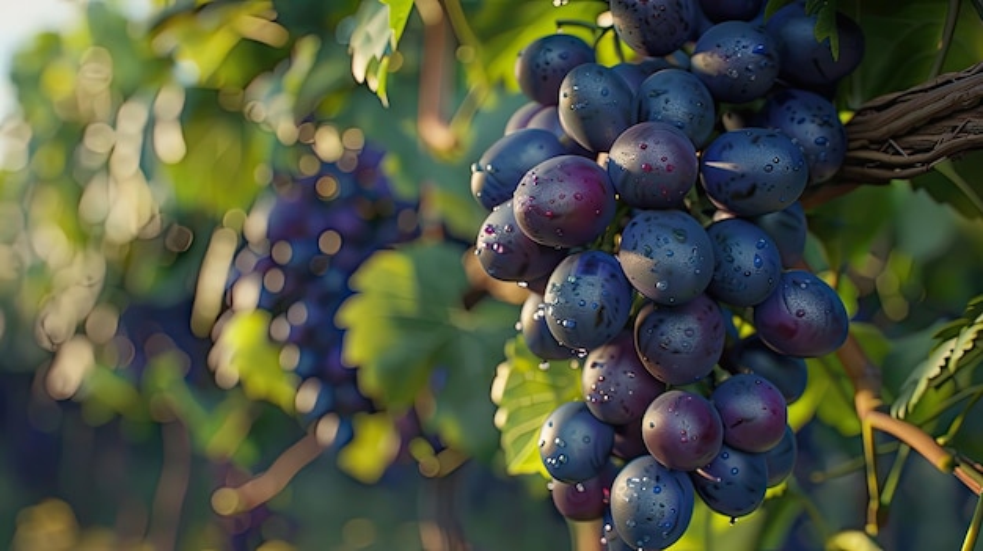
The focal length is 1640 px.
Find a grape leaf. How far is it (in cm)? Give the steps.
Pixel: (426, 339)
Edges: (379, 253), (489, 456)
Apparent span = √((489 - 379)² + (456 - 253)²) = 231 px
Physical span ≈ 9.5 cm
Depth = focal length × physical span / apparent span = 1640 × 9.5 / 231 = 67.4 cm
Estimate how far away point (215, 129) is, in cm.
71.4
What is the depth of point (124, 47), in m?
0.752
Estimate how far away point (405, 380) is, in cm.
66.1
